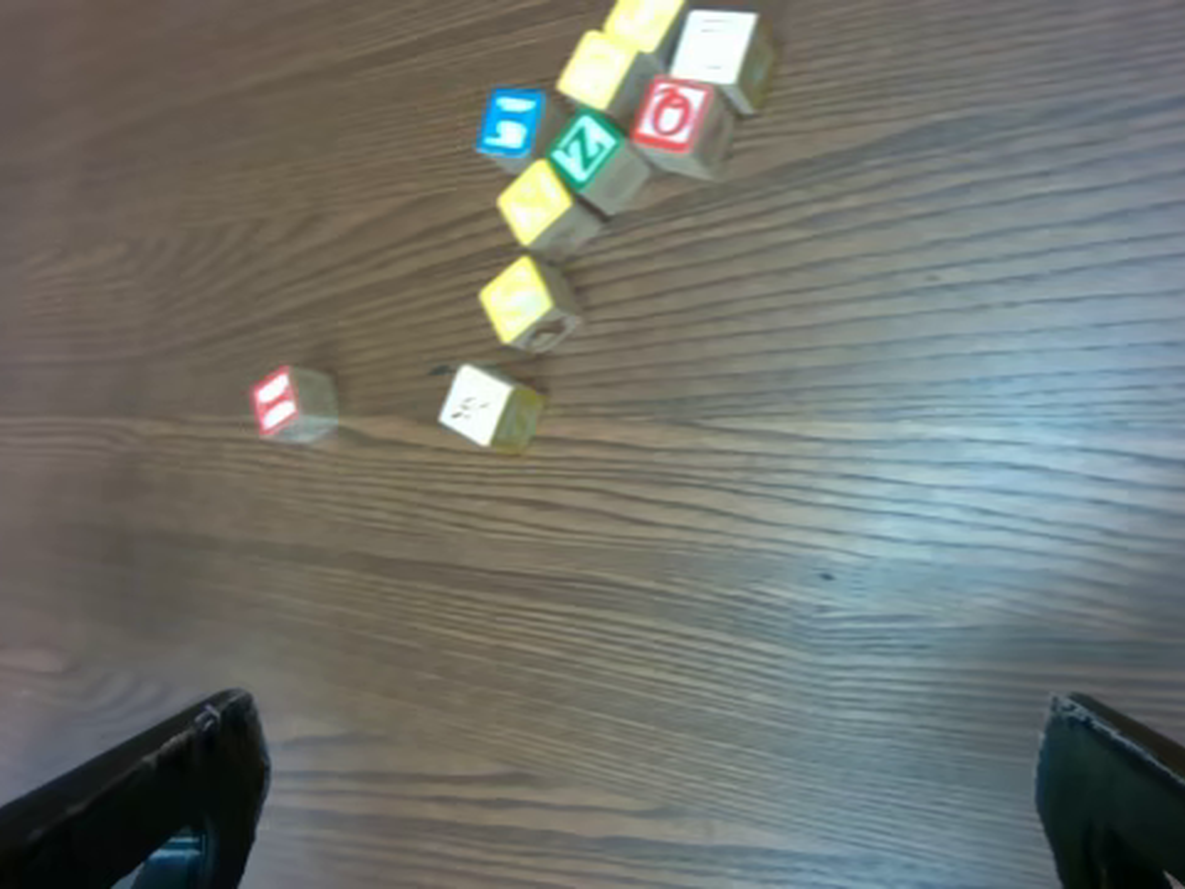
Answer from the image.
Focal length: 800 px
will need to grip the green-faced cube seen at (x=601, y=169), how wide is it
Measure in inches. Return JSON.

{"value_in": 1.6}

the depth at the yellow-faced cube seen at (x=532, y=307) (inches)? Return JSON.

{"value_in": 13.9}

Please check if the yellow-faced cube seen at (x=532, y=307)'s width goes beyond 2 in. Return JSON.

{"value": false}

